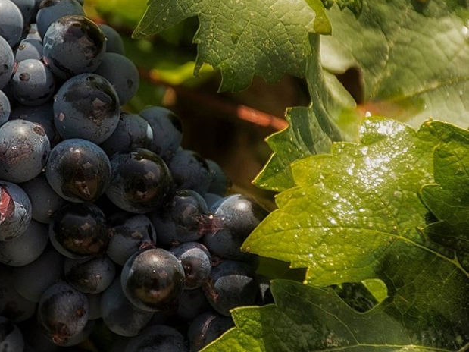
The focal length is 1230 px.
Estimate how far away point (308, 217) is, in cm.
27.5
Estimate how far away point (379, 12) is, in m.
0.354
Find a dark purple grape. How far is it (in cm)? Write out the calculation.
Pixel: (86, 108)
Edge pixels: (83, 73), (91, 141)
Apparent span = √((91 − 83)² + (141 − 73)²) = 68 px
Actual span ≈ 1.5 cm
Depth = focal length × actual span ÷ apparent span = 1230 × 1.5 ÷ 68 = 27.1 cm
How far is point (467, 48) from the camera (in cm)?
35.4
